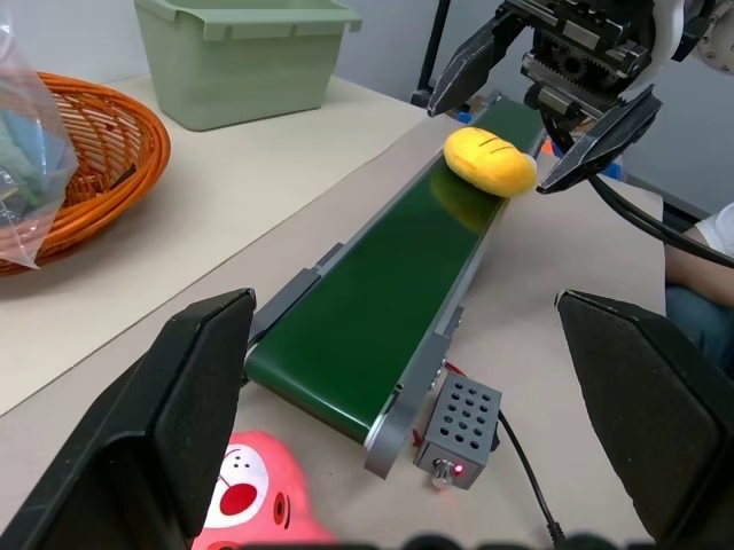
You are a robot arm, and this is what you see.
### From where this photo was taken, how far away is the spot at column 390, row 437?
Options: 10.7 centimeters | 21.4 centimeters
21.4 centimeters

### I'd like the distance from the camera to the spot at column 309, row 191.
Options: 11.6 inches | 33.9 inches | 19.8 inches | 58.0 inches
19.8 inches

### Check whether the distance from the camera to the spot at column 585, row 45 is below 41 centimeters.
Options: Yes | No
Yes

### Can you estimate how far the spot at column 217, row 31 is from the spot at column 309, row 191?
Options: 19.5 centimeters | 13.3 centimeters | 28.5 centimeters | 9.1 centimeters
19.5 centimeters

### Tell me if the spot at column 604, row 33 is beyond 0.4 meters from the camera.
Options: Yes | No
No

